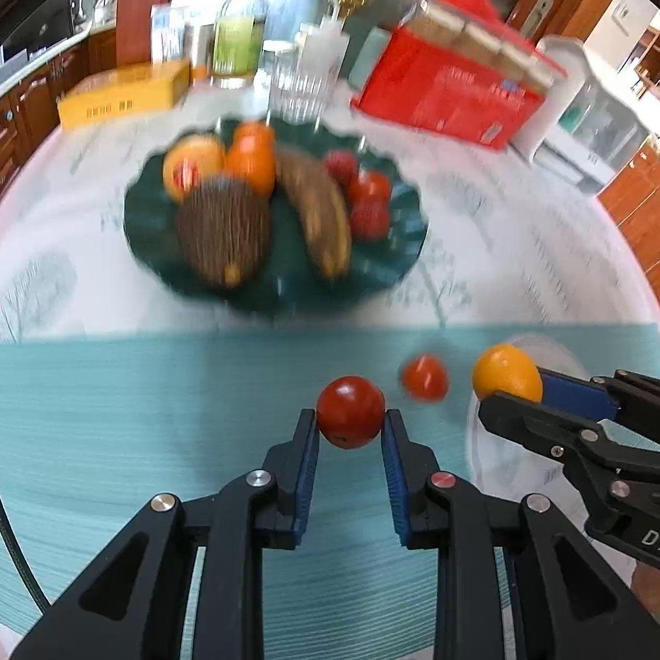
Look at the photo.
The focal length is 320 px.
1. Estimate the distance that separates the dark green plate @ (398, 249) and the small red tomato @ (351, 412).
[1] 15.6 centimetres
[2] 66.5 centimetres
[3] 32.2 centimetres
[1]
2. Can you tell whether the small red tomato is broader than 5 centimetres?
[1] No
[2] Yes
[1]
3. How far does the dark green plate lie from the point of view of this shot?
[1] 40.1 centimetres
[2] 23.0 centimetres
[2]
